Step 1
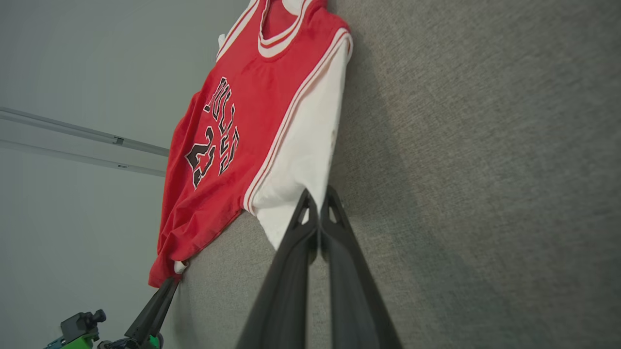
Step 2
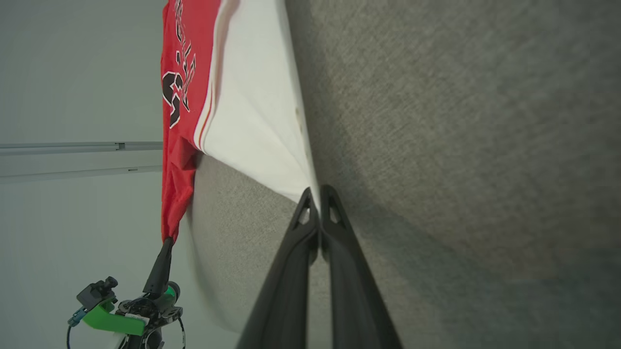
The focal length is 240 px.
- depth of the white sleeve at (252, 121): 13cm
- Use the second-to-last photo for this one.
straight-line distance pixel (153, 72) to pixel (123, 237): 62cm
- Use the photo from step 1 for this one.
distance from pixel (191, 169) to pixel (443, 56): 35cm
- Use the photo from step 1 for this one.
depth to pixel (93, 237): 83cm
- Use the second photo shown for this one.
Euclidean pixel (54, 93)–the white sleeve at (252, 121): 96cm
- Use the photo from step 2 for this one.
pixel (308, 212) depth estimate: 9cm
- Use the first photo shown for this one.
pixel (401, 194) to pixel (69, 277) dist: 110cm
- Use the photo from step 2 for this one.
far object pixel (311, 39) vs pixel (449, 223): Pixel (311, 39)
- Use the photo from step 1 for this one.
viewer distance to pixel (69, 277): 75cm
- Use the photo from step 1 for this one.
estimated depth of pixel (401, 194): 12cm
